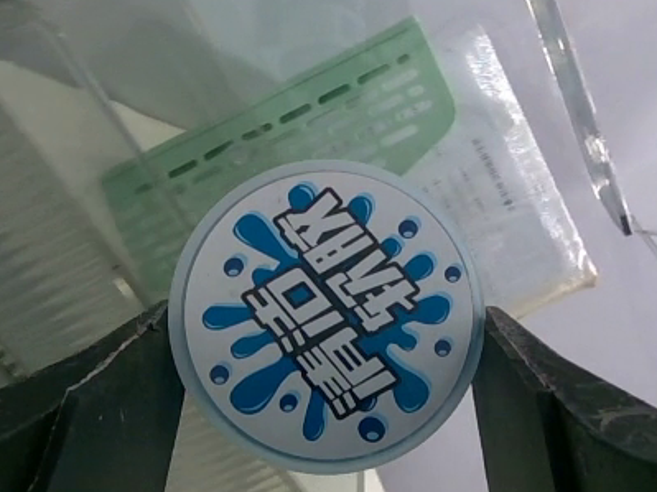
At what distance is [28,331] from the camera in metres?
0.19

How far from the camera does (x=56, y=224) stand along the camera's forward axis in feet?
0.59

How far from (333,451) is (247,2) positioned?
43.2 cm

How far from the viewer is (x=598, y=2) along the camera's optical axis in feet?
2.71

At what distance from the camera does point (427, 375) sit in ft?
0.42

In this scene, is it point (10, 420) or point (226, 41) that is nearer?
point (10, 420)

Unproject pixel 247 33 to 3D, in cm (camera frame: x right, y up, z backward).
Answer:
(-6.1, 16.1, -49.1)

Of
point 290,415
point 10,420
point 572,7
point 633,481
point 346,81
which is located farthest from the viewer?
point 572,7

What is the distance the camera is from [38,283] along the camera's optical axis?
7.35 inches

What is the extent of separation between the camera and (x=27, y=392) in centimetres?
9.3

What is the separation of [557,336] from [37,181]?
809mm

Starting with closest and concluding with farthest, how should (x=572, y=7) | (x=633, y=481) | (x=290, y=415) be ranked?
1. (x=633, y=481)
2. (x=290, y=415)
3. (x=572, y=7)

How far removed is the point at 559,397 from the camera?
8.8 cm

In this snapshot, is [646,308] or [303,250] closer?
[303,250]

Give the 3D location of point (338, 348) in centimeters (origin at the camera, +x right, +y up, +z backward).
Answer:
(0.2, -2.0, -12.9)

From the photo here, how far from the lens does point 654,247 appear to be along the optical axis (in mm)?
834

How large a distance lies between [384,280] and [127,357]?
2.03 inches

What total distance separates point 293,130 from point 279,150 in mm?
18

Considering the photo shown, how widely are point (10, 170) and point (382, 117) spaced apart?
329 millimetres

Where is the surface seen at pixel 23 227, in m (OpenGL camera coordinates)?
(-0.083, 0.005, -0.179)

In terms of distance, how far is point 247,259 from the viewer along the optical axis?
5.22 inches

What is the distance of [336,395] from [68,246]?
96mm

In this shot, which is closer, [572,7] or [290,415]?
[290,415]
